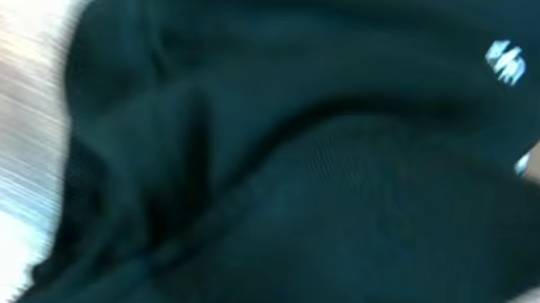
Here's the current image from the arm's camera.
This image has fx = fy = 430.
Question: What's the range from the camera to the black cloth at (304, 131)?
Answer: Its depth is about 16.0cm.

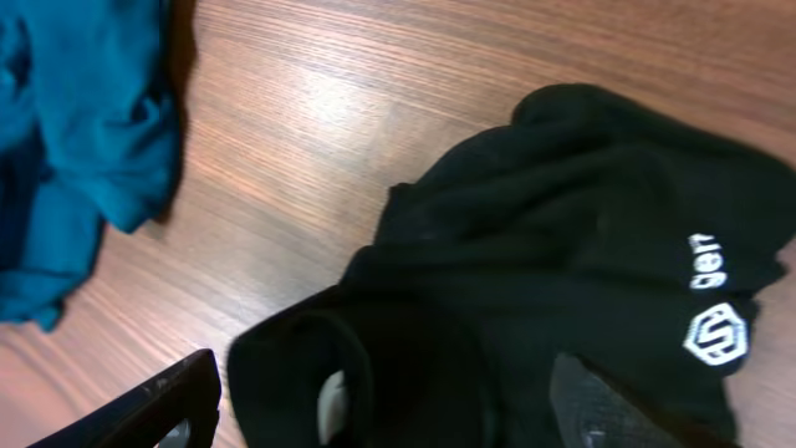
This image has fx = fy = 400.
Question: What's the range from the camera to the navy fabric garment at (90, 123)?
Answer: Its depth is about 29.9cm.

